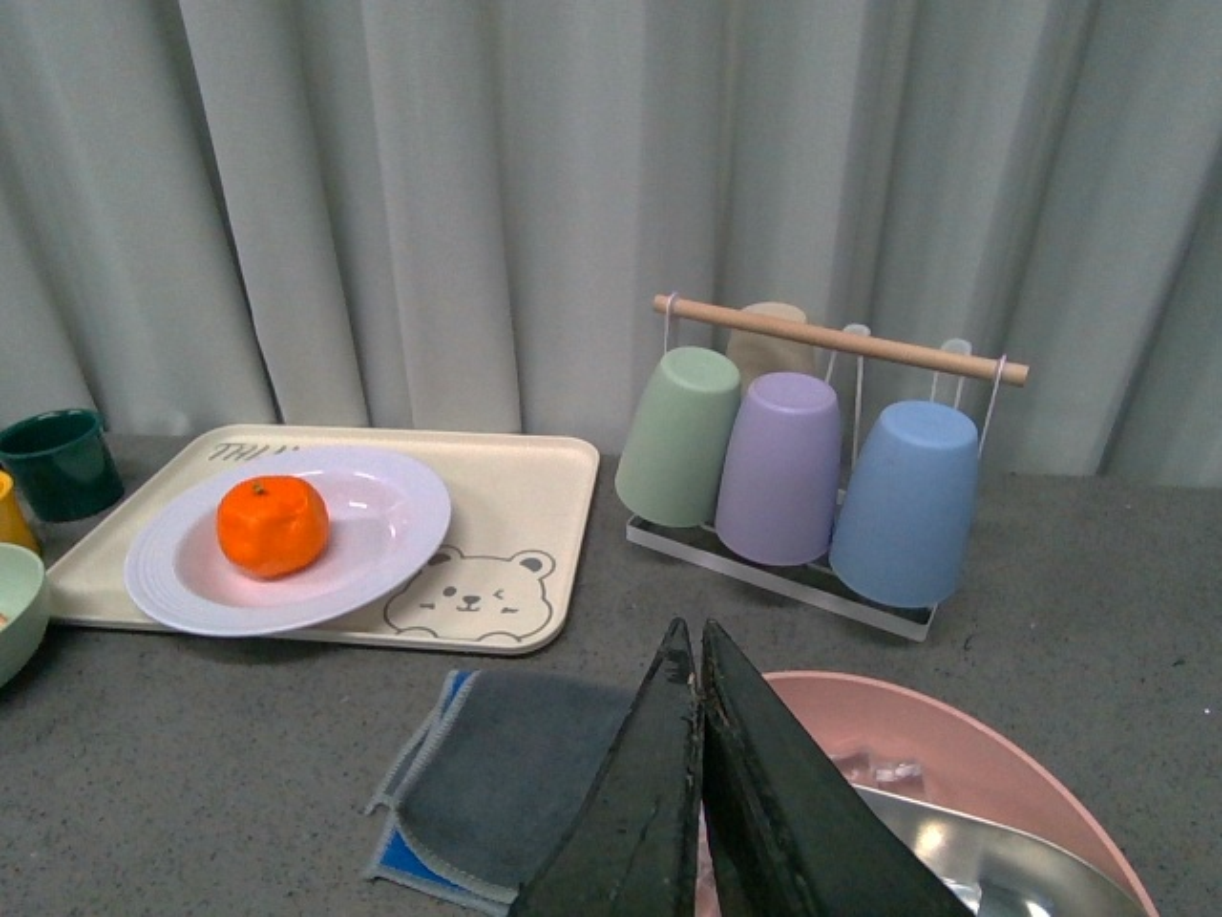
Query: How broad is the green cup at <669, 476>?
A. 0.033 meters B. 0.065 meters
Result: B.
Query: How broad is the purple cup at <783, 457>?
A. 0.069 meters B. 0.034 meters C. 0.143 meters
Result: A.
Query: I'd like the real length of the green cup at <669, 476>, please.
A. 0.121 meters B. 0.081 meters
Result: A.
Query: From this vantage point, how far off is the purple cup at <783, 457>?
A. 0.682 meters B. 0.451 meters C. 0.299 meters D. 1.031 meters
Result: B.
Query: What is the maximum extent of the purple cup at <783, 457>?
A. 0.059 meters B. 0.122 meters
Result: B.
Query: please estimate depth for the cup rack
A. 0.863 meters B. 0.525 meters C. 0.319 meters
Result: B.
